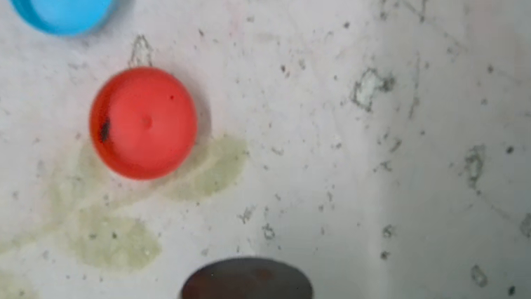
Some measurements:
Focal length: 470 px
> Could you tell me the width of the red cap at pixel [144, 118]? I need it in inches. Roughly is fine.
roughly 1in
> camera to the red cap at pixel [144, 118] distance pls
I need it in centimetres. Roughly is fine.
roughly 12cm
